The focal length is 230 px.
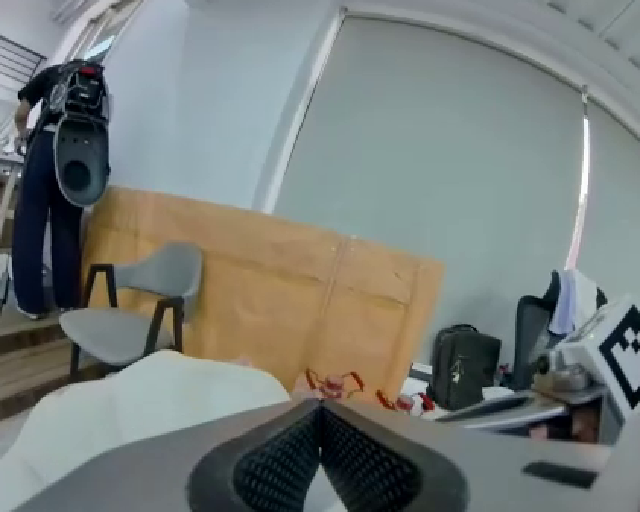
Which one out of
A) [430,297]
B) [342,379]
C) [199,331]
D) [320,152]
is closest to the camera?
[342,379]

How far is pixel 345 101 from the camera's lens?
1164 mm

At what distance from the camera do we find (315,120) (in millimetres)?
1182

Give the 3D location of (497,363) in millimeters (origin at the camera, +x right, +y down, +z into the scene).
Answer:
(904, 520, 912)

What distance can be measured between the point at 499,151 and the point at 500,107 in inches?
12.17

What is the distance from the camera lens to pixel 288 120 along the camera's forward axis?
3.581 ft

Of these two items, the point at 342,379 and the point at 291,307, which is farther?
the point at 291,307

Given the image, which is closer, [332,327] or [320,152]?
[332,327]

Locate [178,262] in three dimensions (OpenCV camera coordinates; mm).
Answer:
(-647, 17, 954)

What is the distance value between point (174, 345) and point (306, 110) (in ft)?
4.38

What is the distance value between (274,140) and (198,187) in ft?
1.45

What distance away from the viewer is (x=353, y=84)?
1.16 m

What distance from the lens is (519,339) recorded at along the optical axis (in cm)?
74.9

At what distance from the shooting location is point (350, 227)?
3.687 feet

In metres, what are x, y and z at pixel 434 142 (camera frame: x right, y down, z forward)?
(0.587, -0.602, 1.082)

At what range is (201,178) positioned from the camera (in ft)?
3.50

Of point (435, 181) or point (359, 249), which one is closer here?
point (359, 249)

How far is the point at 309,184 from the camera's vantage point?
1.17 m

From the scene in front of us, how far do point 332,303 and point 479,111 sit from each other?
1324 mm

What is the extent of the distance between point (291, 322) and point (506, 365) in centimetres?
121.0

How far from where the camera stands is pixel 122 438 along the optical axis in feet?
1.01

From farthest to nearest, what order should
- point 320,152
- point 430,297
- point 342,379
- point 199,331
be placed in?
1. point 320,152
2. point 199,331
3. point 430,297
4. point 342,379

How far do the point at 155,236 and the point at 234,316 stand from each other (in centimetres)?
61.6
